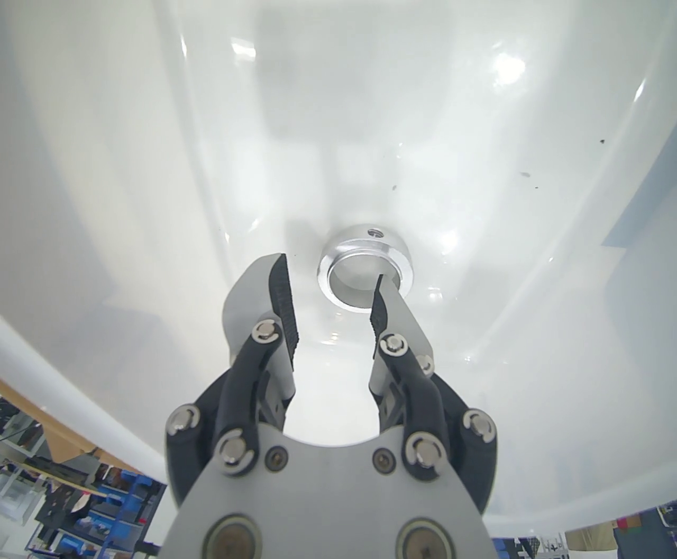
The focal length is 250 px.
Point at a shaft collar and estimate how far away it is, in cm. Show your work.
Pixel: (365, 266)
Edges: (320, 287), (407, 248)
Apparent size = √((407 − 320)² + (287 − 248)²) = 95 px
Actual size ≈ 5.0 cm
Distance from the camera = focal length × actual size ÷ apparent size = 250 × 5.0 ÷ 95 = 13.2 cm
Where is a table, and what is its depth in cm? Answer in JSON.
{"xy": [370, 105], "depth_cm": 9.5}
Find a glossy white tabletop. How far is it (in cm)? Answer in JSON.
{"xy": [450, 105], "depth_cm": 9.1}
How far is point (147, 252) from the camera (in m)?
0.159
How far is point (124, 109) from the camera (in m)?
0.106
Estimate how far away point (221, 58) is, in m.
0.091
